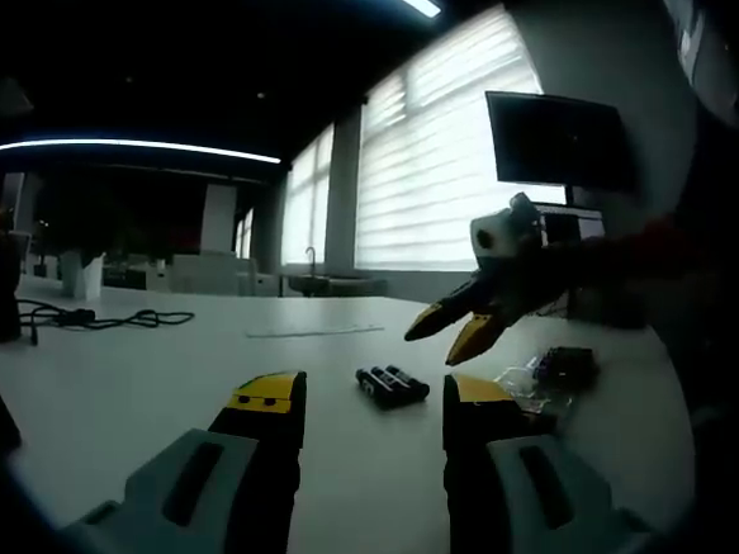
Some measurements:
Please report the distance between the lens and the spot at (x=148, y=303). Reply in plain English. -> The range from the camera to the spot at (x=148, y=303) is 22.3in.
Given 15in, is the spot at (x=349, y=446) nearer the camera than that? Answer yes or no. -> Yes
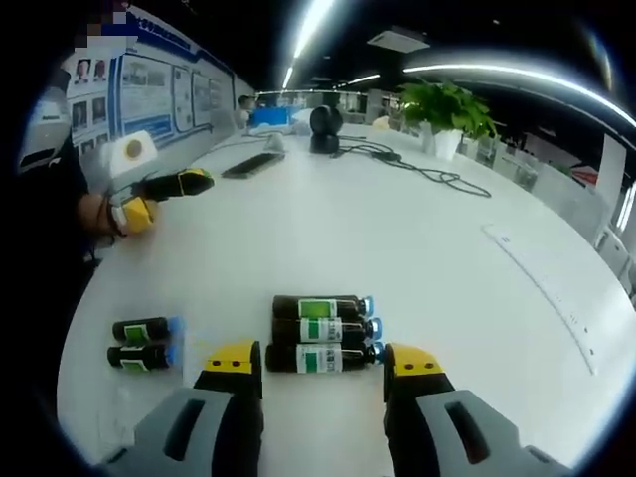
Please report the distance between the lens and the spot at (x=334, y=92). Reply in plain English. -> The range from the camera to the spot at (x=334, y=92) is 185.9in.
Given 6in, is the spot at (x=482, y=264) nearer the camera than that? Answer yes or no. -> No
